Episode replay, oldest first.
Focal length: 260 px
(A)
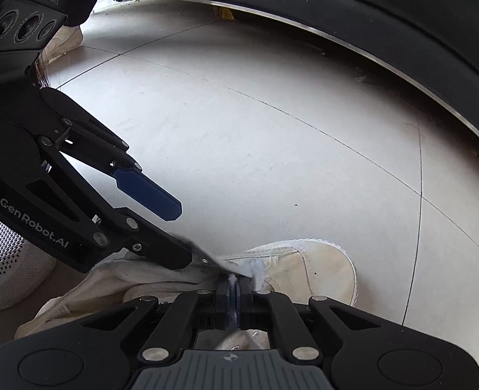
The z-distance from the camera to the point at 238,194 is 27.1 cm.
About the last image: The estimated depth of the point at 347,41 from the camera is 39.1 cm.
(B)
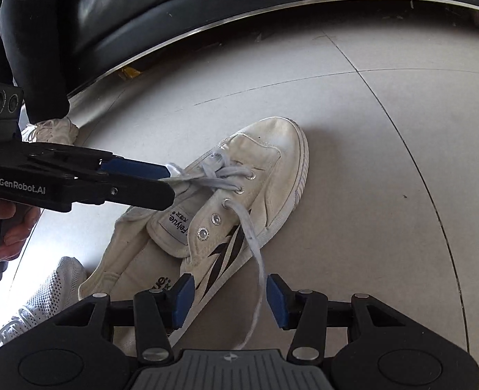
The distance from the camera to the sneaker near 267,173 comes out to 20.1 cm.
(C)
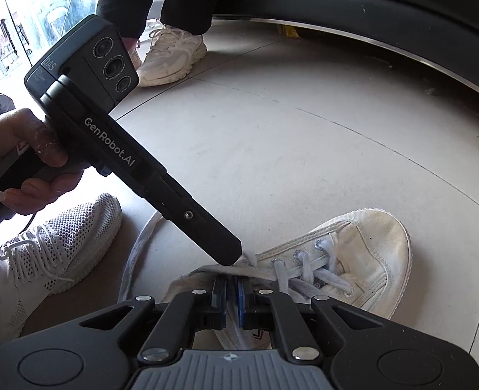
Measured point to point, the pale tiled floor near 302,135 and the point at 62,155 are 27.9 cm apart.
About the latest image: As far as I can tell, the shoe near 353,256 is 16.3 cm from the camera.
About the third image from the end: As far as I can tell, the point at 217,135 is 32.0 cm from the camera.
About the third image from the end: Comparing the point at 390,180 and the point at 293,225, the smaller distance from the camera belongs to the point at 293,225.
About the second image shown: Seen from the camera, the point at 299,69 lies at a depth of 38.5 cm.
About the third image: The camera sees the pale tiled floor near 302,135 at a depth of 33.0 cm.
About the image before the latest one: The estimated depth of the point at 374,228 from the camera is 18.0 cm.
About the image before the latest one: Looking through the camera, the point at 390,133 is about 23.7 cm away.
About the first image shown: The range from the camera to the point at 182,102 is 35.4 cm.
